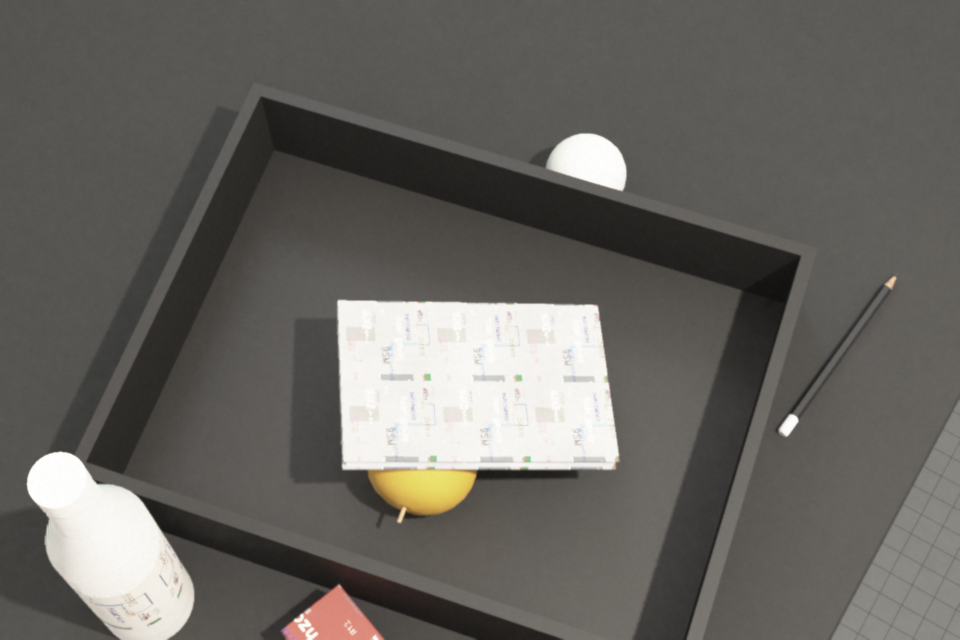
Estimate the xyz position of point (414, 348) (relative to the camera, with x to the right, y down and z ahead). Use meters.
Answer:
(-0.042, 0.018, 1.027)

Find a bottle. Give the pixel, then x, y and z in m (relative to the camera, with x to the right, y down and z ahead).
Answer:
[111, 551], at (-0.203, 0.127, 0.887)

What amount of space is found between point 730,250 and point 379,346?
0.807 feet

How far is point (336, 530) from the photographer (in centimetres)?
105.4

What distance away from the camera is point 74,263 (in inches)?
45.03

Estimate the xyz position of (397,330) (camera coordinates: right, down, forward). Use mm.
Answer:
(-53, 7, 1033)

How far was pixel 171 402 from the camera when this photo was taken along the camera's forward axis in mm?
1094

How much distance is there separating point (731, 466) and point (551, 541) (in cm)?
13.0

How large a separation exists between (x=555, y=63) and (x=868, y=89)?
23.3 cm

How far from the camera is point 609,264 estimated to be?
1.133m

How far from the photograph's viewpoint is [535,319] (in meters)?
1.054

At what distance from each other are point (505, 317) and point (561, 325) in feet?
0.122

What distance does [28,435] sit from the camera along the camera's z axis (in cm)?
108.9

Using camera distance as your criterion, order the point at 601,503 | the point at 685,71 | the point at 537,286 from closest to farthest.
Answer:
the point at 601,503
the point at 537,286
the point at 685,71

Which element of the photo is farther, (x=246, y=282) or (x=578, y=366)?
(x=246, y=282)

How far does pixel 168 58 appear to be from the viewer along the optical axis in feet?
3.989

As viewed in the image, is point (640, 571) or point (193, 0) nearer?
point (640, 571)

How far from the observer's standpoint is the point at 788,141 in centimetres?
117.7
